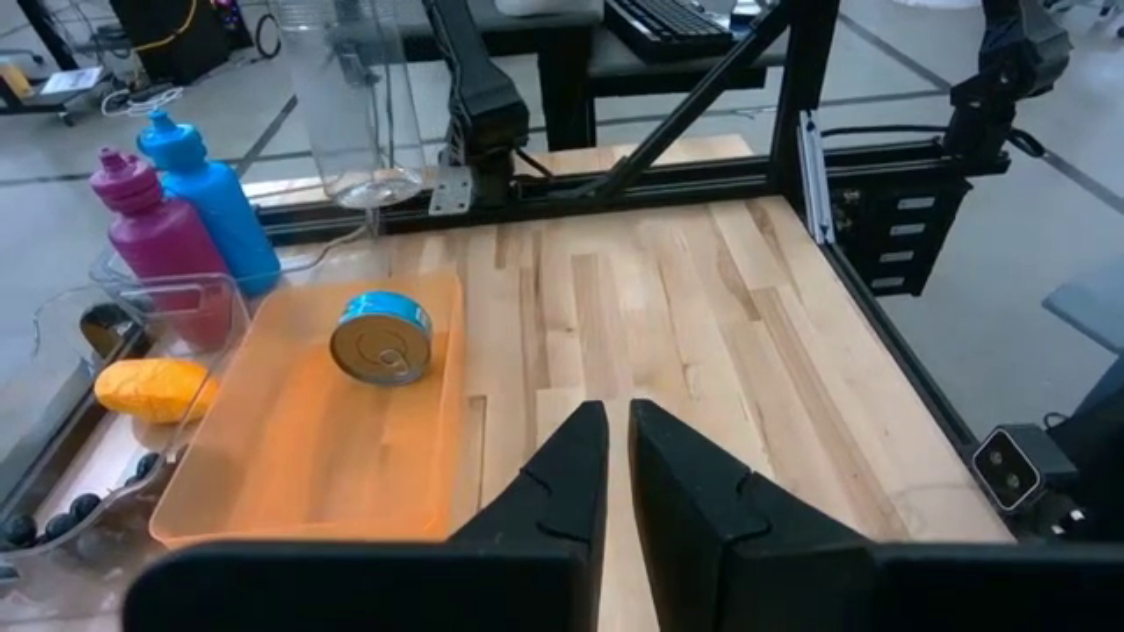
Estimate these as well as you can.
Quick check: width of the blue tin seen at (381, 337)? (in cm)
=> About 8.3 cm
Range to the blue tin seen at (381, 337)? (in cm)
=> About 48.7 cm
